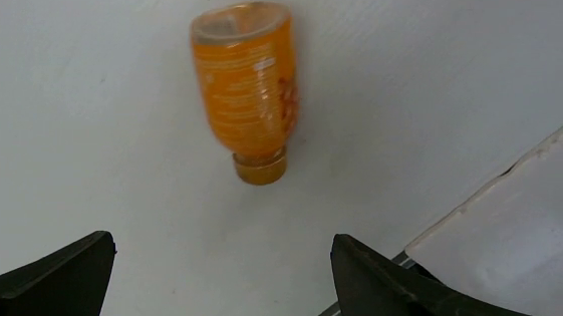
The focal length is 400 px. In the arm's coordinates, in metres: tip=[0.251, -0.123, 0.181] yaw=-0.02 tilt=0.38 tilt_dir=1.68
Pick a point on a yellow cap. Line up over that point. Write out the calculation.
Yellow cap: at (256, 171)
Where the gripper would land: (236, 134)
Gap right in the image ≈ 0.013 m
Gap up in the image ≈ -0.035 m
Image right, in the arm's axes = (cos(yaw), sin(yaw)) = (cos(-0.02), sin(-0.02)) = (1.000, -0.020)
Image up, in the arm's axes = (-sin(yaw), cos(yaw)) = (0.020, 1.000)
Move = gap right · image right + gap up · image up = 0.013 · (1.000, -0.020) + (-0.035) · (0.020, 1.000) = (0.012, -0.035) m
Goal = tip + move = (0.251, -0.123) + (0.012, -0.035) = (0.263, -0.158) m
Length of the move = √(0.012² + (-0.035)²) = 0.037 m
Lined up before the move (within 0.02 m)? 0.037 ≥ 0.02, so no
